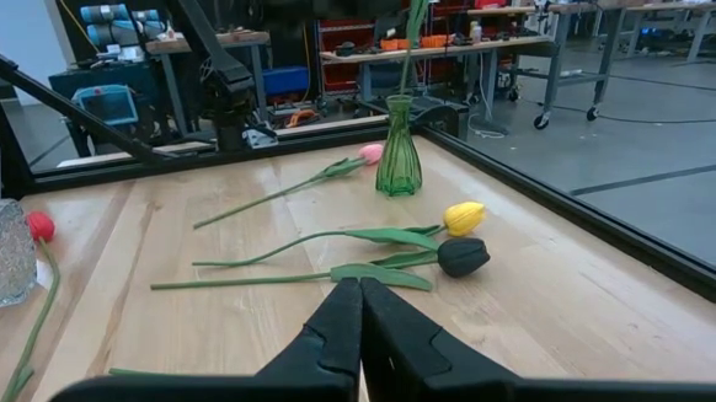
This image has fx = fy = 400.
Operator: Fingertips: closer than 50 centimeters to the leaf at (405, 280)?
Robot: yes
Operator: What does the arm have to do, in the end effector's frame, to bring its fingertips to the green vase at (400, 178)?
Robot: right 9.1 centimeters / down 7.7 centimeters / forward 42.7 centimeters
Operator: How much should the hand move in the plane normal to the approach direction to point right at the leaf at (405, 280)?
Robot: right 6.5 centimeters / down 12.5 centimeters
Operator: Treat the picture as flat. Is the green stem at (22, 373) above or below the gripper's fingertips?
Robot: below
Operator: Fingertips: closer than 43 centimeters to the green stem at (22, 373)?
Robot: yes
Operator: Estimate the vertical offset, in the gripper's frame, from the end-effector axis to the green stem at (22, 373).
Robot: down 16.6 centimeters
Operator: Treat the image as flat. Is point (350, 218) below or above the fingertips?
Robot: above
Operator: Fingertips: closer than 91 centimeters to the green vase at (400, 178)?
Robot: yes
